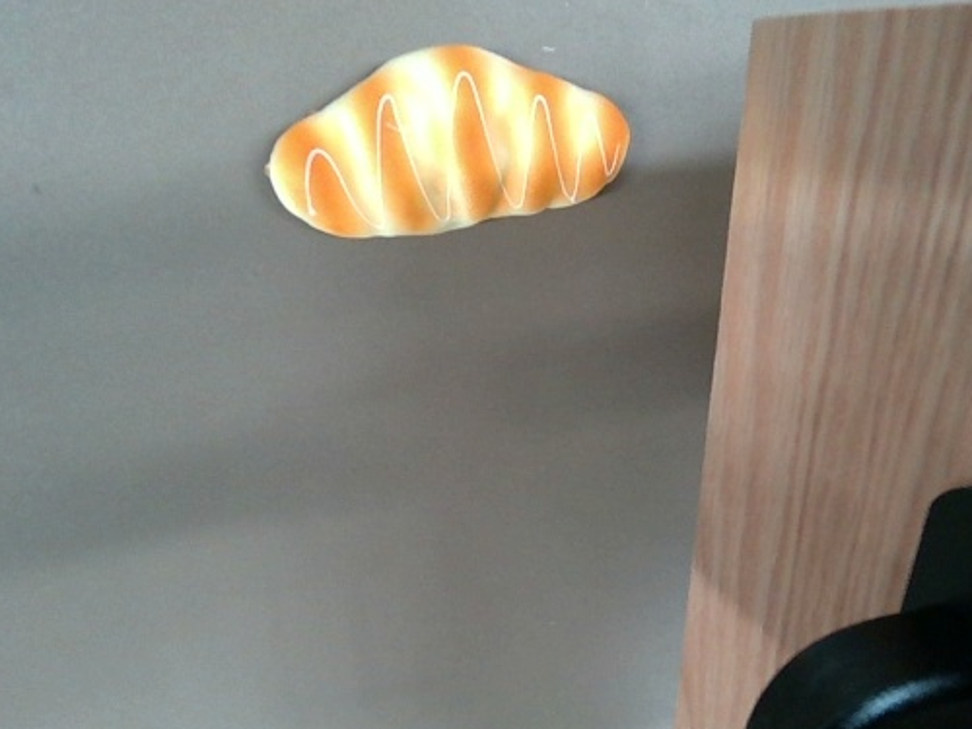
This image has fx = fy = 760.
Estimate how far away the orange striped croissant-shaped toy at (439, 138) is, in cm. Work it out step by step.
Real span ≈ 13.2 cm
Opposite edges: (269, 174), (614, 103)
Span in pixels = √((614 − 269)² + (174 − 103)²) = 352 px
Depth = focal length × real span ÷ span in pixels = 760 × 13.2 ÷ 352 = 28.5 cm
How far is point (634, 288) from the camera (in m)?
0.349
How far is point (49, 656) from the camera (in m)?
0.356
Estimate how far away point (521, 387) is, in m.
0.357
